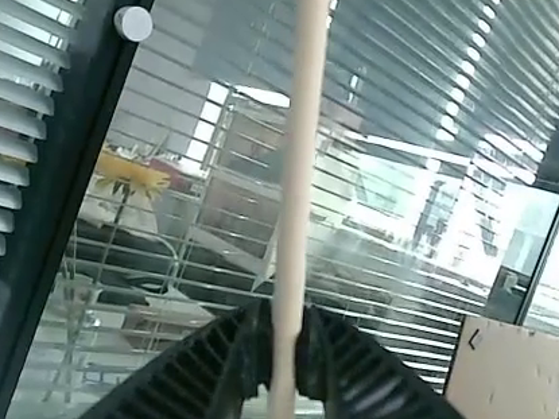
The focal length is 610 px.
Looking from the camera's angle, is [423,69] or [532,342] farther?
[532,342]

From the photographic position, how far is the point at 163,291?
71.6cm

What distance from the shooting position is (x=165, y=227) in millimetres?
695

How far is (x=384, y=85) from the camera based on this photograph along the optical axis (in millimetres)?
838

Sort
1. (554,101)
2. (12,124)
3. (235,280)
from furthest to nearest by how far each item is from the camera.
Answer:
(554,101)
(235,280)
(12,124)

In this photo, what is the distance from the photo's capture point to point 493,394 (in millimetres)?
1119

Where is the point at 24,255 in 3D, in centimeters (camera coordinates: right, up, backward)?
(-23.5, -4.3, -57.5)

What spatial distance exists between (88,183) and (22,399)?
0.24 meters

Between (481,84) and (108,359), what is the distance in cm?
68.5

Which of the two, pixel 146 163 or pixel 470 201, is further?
pixel 470 201

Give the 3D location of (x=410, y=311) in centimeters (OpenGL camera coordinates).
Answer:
(22.0, -17.3, -101.2)

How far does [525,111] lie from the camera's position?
1.05 meters

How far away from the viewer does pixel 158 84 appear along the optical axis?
2.117 ft

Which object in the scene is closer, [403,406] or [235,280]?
[403,406]

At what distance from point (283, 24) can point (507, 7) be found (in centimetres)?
43.4

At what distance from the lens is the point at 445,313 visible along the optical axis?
3.509 ft

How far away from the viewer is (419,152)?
91.3 centimetres

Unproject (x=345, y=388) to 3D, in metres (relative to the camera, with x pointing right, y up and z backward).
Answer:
(0.011, -0.031, -0.103)

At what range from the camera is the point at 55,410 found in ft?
2.18

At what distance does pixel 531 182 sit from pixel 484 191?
0.14 m

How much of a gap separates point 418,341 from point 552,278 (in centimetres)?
41.1

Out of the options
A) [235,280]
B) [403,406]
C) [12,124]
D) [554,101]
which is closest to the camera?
[403,406]

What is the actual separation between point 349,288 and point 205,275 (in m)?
0.26
